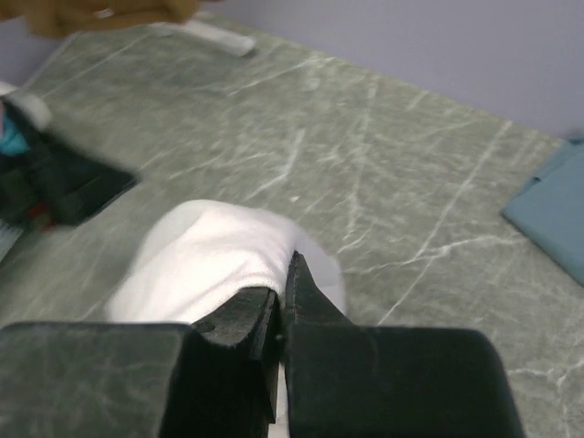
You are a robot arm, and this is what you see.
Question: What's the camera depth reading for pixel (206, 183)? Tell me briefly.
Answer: 21.6 inches or so.

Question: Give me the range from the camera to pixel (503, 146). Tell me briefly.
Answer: Around 23.2 inches.

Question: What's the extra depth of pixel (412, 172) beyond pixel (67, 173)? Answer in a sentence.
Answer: Pixel (412, 172) sits 11.5 inches further back.

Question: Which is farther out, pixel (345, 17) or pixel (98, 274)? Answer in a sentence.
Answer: Pixel (345, 17), it's more distant.

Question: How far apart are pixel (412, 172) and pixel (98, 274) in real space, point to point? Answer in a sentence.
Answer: That's roughly 19.2 inches.

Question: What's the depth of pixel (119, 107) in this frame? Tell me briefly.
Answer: About 23.5 inches from the camera.

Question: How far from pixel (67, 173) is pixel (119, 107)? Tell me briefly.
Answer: Around 14.9 inches.

